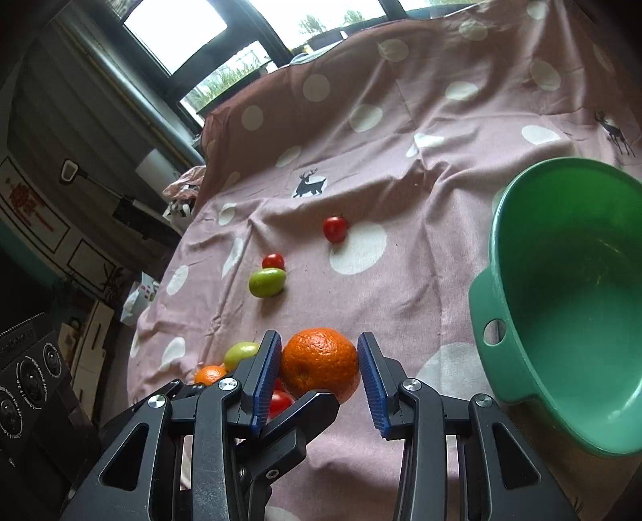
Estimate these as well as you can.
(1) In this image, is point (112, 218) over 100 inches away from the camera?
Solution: No.
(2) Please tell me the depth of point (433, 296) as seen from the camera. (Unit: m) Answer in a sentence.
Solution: Point (433, 296) lies at roughly 0.180 meters from the camera.
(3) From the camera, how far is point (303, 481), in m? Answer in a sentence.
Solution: From the viewpoint of this photo, point (303, 481) is 0.121 meters away.
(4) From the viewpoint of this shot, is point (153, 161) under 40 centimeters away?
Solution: No.
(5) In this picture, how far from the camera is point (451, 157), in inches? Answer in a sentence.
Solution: The range from the camera to point (451, 157) is 9.2 inches.
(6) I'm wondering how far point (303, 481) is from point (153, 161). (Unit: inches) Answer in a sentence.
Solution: Taking depth into account, point (153, 161) and point (303, 481) are 49.9 inches apart.
